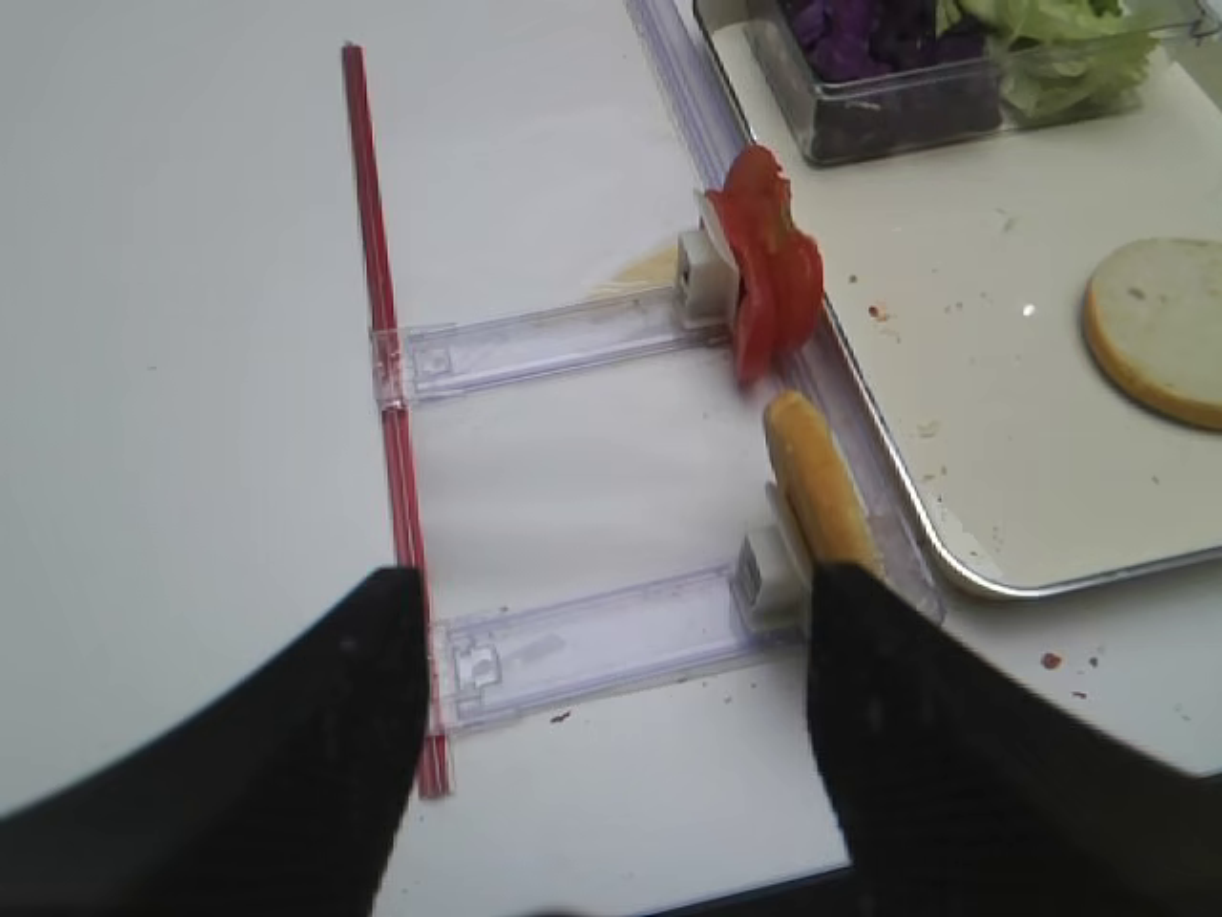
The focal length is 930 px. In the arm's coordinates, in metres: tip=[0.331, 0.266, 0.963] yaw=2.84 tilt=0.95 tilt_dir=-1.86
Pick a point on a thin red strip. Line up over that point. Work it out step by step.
Thin red strip: at (396, 430)
Going straight down, the gripper lands at: (630, 866)
Error right in the picture ≈ -0.093 m
Error up in the picture ≈ 0.163 m
Picture right, in the arm's axes = (cos(yaw), sin(yaw)) = (cos(2.84), sin(2.84)) = (-0.955, 0.297)
Picture up, in the arm's axes = (-sin(yaw), cos(yaw)) = (-0.297, -0.955)
Move = error right × picture right + error up × picture up = -0.093 × (-0.955, 0.297) + 0.163 × (-0.297, -0.955) = (0.040, -0.183) m
Target = tip + move = (0.331, 0.266) + (0.040, -0.183) = (0.371, 0.083) m
Distance to move = √(0.040² + (-0.183)²) = 0.187 m
Already lined up (within 0.02 m)? 0.187 ≥ 0.02, so no
